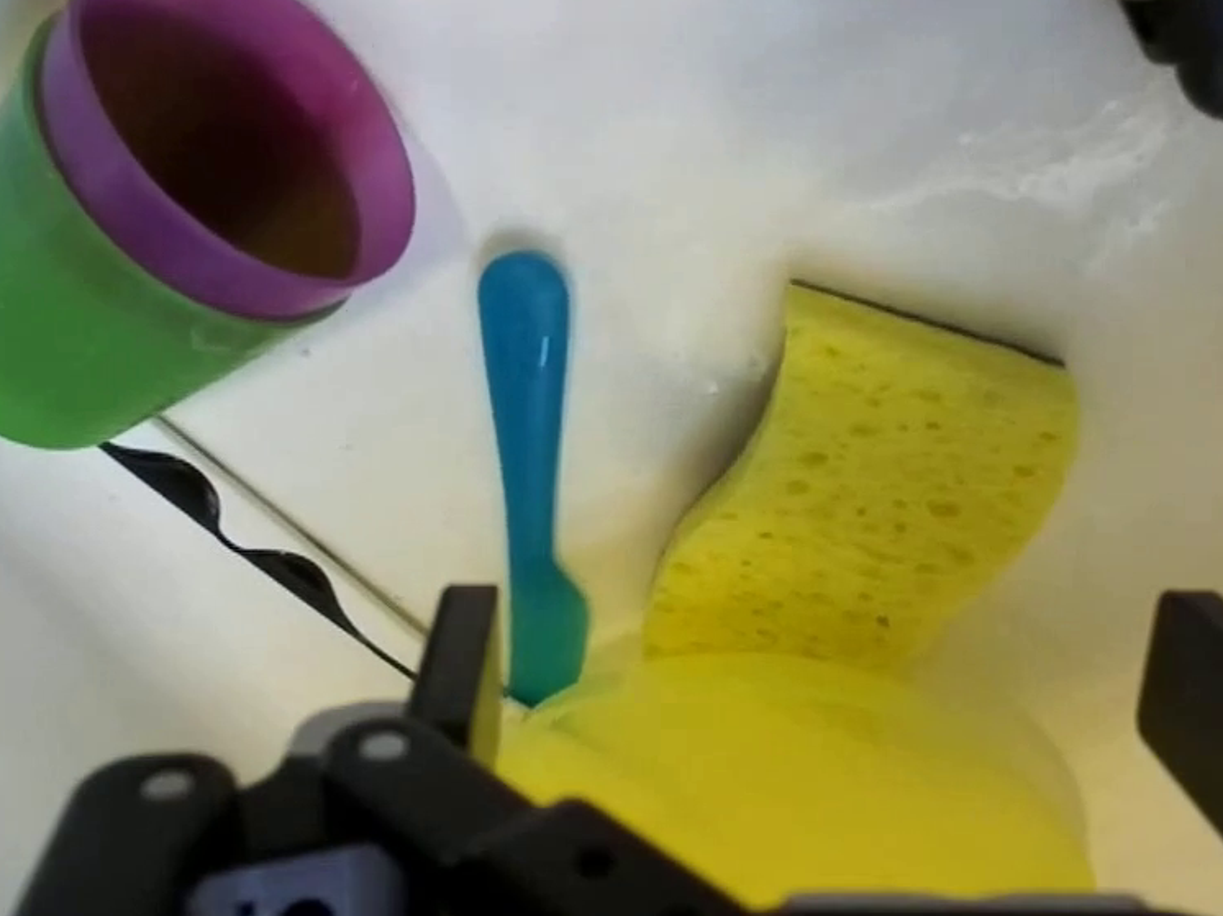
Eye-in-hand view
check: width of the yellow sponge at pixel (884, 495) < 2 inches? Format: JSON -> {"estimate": false}
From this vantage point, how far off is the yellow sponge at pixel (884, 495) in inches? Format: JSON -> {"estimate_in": 11.2}
